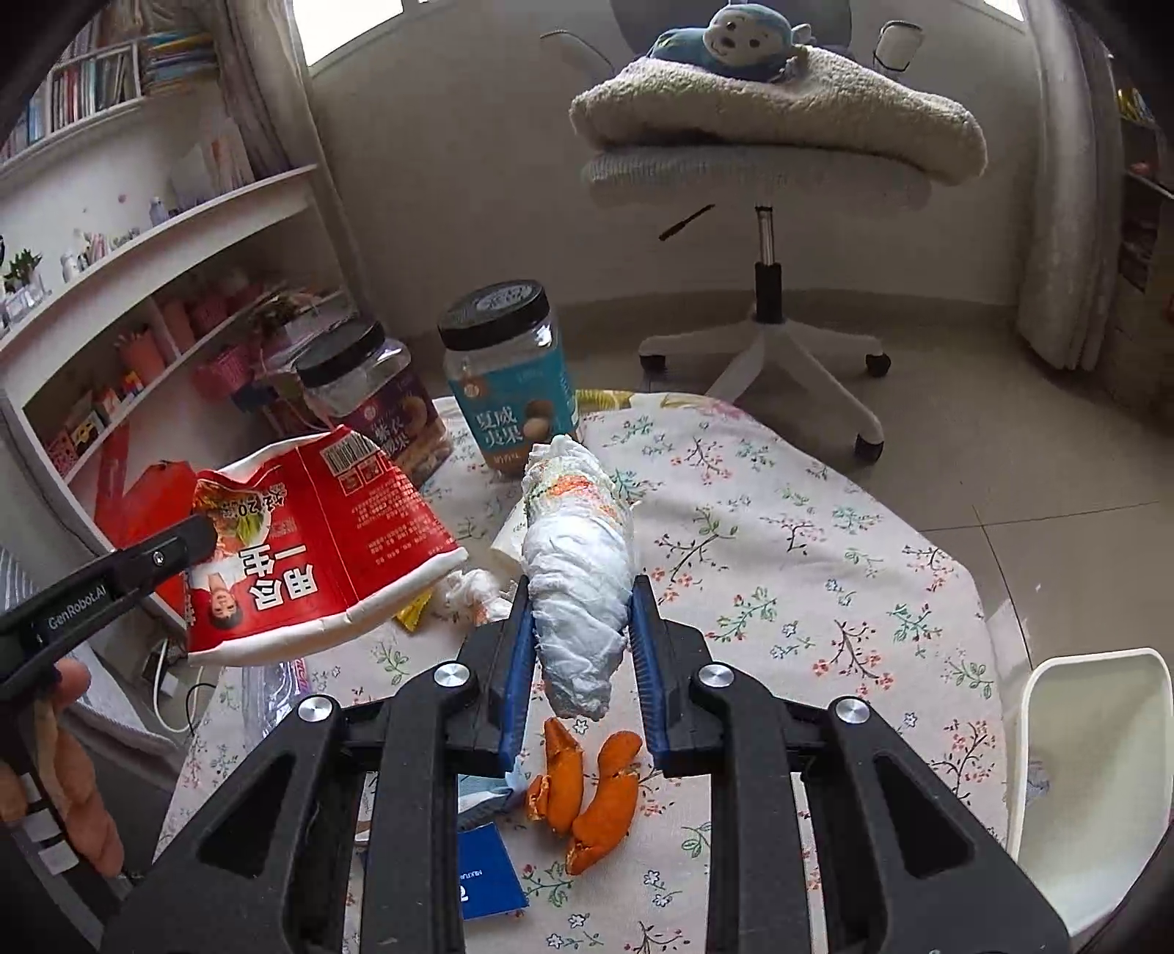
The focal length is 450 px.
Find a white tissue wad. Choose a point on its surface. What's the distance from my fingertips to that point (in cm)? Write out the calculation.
Where the fingertips would meet: pixel (591, 604), depth ≈ 12.9 cm
White tissue wad: pixel (577, 548), depth ≈ 11.0 cm
Forward = object depth - fingertip depth = 11.0 - 12.9 = -1.9 cm
Right of the fingertips ≈ -0.4 cm
Down from the fingertips ≈ -2.0 cm
Total distance = √(forward² + right² + down²) = √((-1.9)² + (-0.4)² + (-2.0)²) = 2.8 cm
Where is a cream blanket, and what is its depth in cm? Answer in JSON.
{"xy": [633, 114], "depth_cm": 43.3}
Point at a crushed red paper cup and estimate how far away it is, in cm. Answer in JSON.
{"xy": [328, 541], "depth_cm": 18.7}
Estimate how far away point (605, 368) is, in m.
1.099
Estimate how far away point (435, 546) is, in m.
0.204
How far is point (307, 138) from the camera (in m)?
0.795
